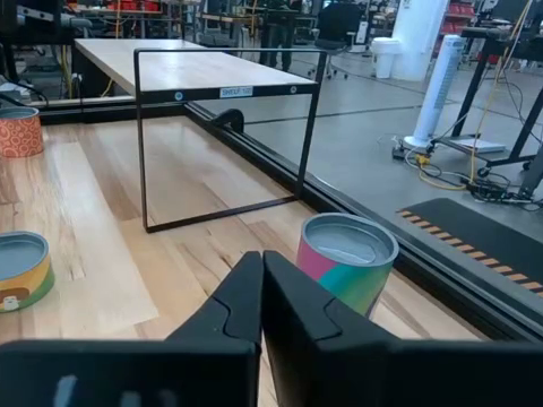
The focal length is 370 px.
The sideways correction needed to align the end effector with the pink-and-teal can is 7.2cm right.
